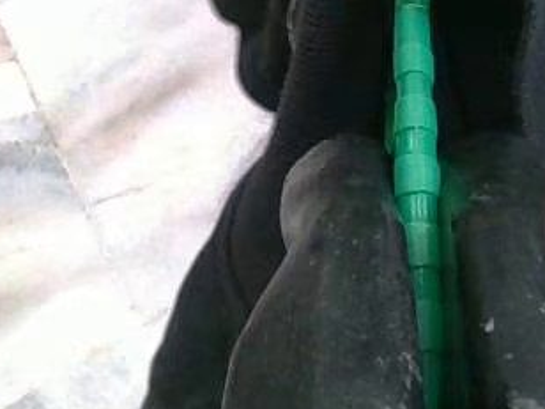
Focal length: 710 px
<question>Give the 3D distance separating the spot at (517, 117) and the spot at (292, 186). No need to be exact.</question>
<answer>3 cm</answer>
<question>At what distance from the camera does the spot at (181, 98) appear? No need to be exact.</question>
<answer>106 cm</answer>
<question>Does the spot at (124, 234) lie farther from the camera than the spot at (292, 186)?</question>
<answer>yes</answer>
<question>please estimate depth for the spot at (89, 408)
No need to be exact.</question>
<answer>84 cm</answer>
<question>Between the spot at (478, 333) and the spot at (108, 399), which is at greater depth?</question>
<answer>the spot at (108, 399)</answer>
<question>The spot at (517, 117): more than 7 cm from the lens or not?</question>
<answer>yes</answer>
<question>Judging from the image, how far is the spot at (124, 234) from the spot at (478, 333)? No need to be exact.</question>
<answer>91 cm</answer>
